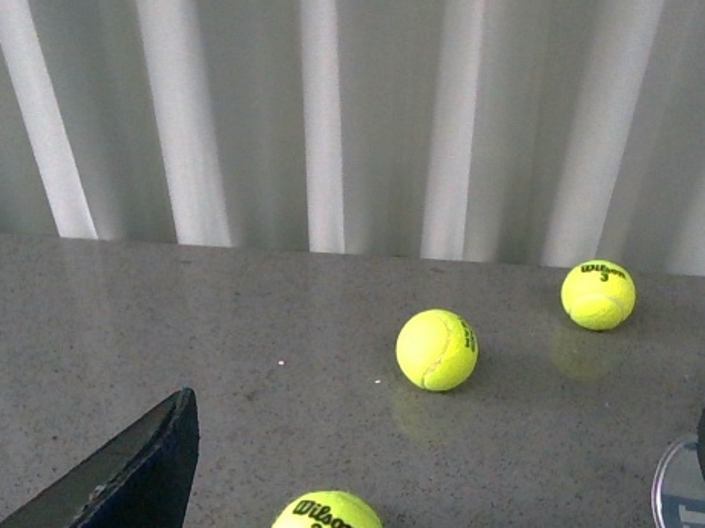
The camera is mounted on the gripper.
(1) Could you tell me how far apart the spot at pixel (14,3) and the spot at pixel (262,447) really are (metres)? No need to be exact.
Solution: 0.47 metres
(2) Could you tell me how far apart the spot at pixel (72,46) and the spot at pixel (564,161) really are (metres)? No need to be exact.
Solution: 0.51 metres
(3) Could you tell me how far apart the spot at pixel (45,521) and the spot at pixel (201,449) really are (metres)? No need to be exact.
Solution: 0.40 metres
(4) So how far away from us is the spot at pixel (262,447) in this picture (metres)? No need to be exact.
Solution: 0.45 metres
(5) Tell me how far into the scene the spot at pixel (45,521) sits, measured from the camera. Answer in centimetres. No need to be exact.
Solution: 7 centimetres
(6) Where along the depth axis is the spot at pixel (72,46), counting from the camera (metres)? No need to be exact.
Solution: 0.62 metres
